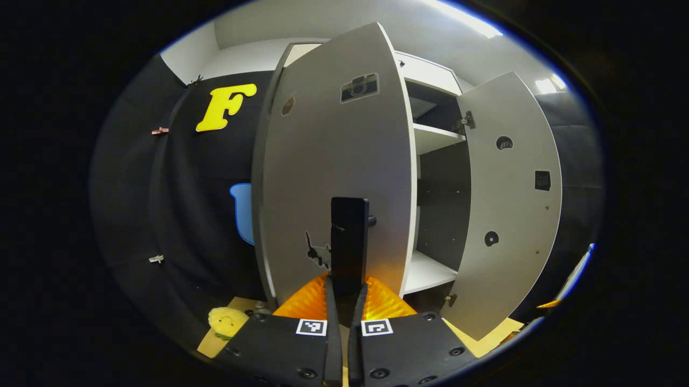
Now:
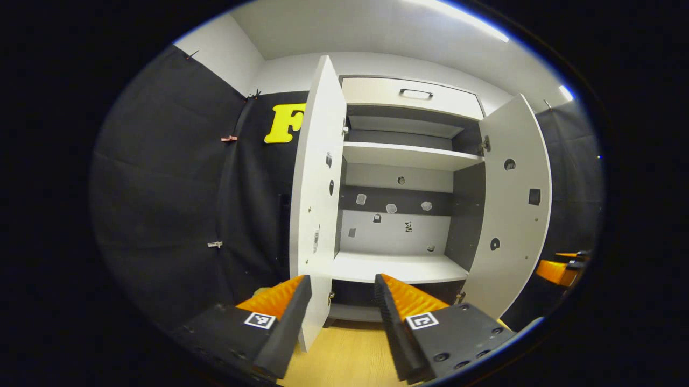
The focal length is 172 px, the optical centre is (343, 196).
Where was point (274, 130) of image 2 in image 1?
[208, 117]
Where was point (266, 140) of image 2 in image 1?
[197, 128]
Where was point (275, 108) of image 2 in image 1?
[213, 92]
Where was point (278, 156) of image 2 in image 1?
[208, 147]
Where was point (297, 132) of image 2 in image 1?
[235, 116]
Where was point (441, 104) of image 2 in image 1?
[414, 74]
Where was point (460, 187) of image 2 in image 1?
[430, 172]
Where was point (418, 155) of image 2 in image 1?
hidden
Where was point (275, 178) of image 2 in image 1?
[206, 173]
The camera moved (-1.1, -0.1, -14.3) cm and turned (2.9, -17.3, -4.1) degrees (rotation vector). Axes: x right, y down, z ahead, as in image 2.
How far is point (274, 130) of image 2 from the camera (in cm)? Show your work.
In image 1: (208, 117)
Lens distortion: too large to triangulate
Estimated depth ~ 76.4 cm
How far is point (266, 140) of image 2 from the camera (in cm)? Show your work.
In image 1: (197, 128)
Lens distortion: too large to triangulate
Estimated depth ~ 76.7 cm
